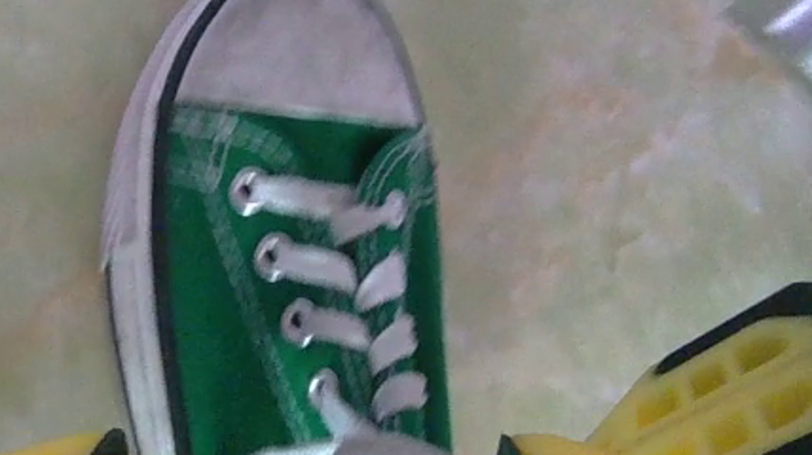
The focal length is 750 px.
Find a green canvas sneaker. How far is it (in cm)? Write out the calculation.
Position in the image: (272, 239)
Endpoints: (113, 315), (440, 295)
Span in pixels = sqrt((440 - 113)**2 + (315 - 295)**2) = 328 px
Real span ~ 8.6 cm
Depth = focal length * real span / span in pixels = 750 * 8.6 / 328 = 19.7 cm
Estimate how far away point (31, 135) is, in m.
0.194
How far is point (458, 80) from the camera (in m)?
0.277
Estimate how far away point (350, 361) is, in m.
0.166
